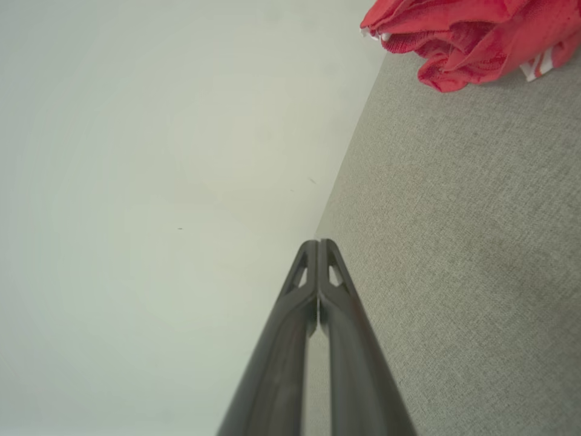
Could you check if the surface at (517, 234) is closer to the camera than 0.23 m?
a. Yes
b. No
Answer: a. Yes
Report the depth value at the surface at (534, 318).
a. 0.058 m
b. 0.124 m
Answer: b. 0.124 m
How far into the scene is the surface at (532, 369), counting from the camera?
a. 0.216 m
b. 0.119 m
Answer: b. 0.119 m
In this picture, how far from the camera is the surface at (529, 229)?
a. 0.047 m
b. 0.233 m
c. 0.137 m
d. 0.081 m
Answer: c. 0.137 m
The surface at (567, 229) nearer to the lens than the surface at (445, 163)?
a. No
b. Yes
Answer: b. Yes
depth from camera for the surface at (561, 134)
a. 0.133 m
b. 0.298 m
c. 0.199 m
d. 0.445 m
Answer: a. 0.133 m
Not the pixel distance, the real one: how far is the surface at (534, 318) from the surface at (529, 229)?
a. 0.445 m
b. 0.097 m
c. 0.045 m
d. 0.207 m
Answer: c. 0.045 m
